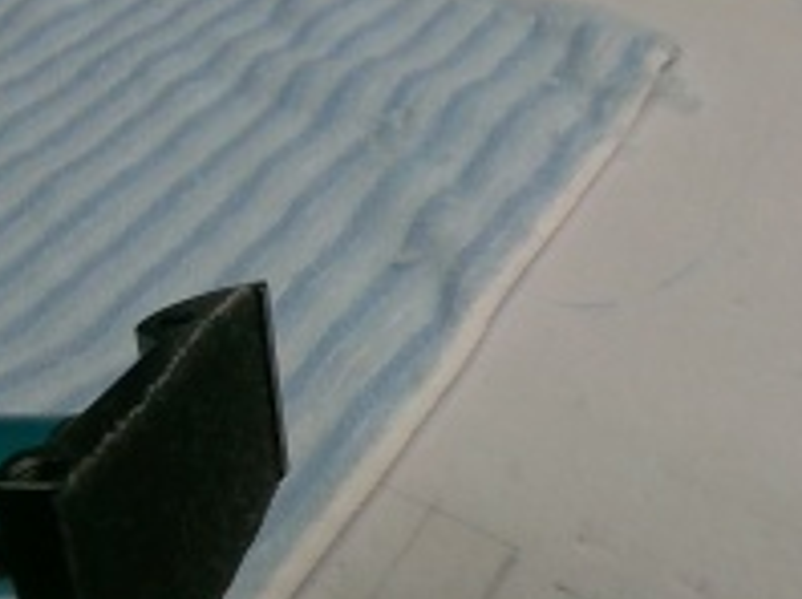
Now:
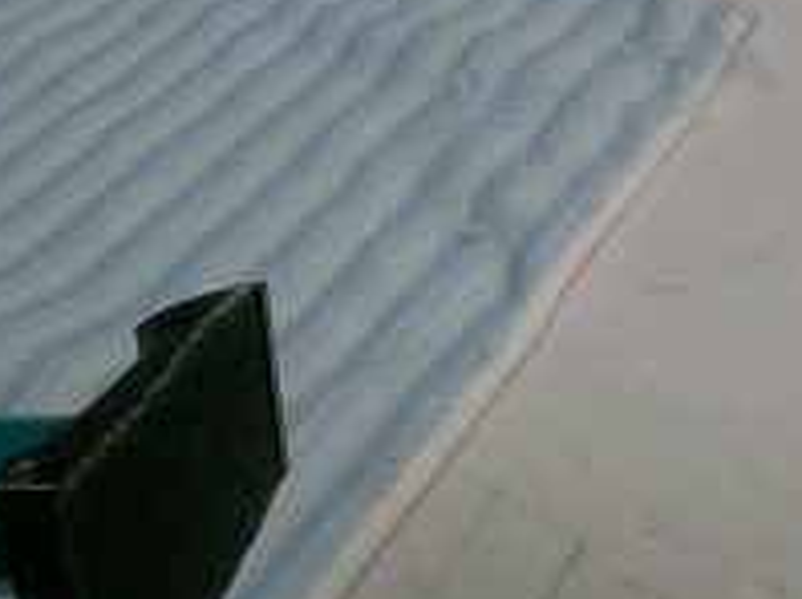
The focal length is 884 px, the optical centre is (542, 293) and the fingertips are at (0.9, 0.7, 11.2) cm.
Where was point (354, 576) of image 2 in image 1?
[289, 596]
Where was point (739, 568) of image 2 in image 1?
[667, 569]
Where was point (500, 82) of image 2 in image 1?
[432, 118]
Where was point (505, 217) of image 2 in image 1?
[437, 245]
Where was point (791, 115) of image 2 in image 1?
[713, 138]
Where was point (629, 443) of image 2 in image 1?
[560, 453]
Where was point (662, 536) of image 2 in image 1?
[592, 541]
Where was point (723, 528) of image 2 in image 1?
[651, 530]
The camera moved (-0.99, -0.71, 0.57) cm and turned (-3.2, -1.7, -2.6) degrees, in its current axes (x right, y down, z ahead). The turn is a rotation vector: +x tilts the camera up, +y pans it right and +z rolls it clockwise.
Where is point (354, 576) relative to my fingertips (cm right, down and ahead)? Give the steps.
Match in image 1: (289, 596)
Lens distortion: small
Corrected for the turn = (289, 596) rotated by (3.2, 1.7, 2.6) degrees = (309, 529)
Parallax in y = 529 - 576 = -47 px
Pixels from centre = 529 - 293 = 236 px
Depth = (focal length * move down - pixels from centre * move ahead) / parallax = (884 * (-0.71) - 236 * 0.57) / (-47) = (-627.64 - 134.52) / (-47) = -762.16 / (-47) = 16.2 cm
Right of the camera = (x - centre x) * depth / focal length = (354 - 542) * 16.2 / 884 = -3.4 cm
Down from the camera = (y - centre y) * depth / focal length = (576 - 293) * 16.2 / 884 = 5.2 cm
Offset = (right, down, depth) - fingertips = (-3.4, 5.2, 16.2) - (0.9, 0.7, 11.2) = (-4.3, 4.5, 5.0) cm
If I closed now, would that point be between the fingertips? no
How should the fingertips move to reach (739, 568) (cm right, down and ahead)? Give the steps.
Match in image 1: (667, 569)
Lens distortion: small
Corrected for the turn = (667, 569) rotated by (3.2, 1.7, 2.6) degrees = (680, 523)
Parallax in x = 680 - 739 = -59 px
Pixels from centre = 680 - 542 = 138 px
Depth = (focal length * move right - pixels from centre * move ahead) / parallax = (884 * (-0.99) - 138 * 0.57) / (-59) = (-875.16 - 78.66) / (-59) = -953.82 / (-59) = 16.2 cm
Right of the camera = (x - centre x) * depth / focal length = (739 - 542) * 16.2 / 884 = 3.6 cm
Down from the camera = (y - centre y) * depth / focal length = (568 - 293) * 16.2 / 884 = 5.0 cm
Offset = (right, down, depth) - fingertips = (3.6, 5.0, 16.2) - (0.9, 0.7, 11.2) = (2.7, 4.3, 5.0) cm
If I closed now, would that point be between the fingertips? no
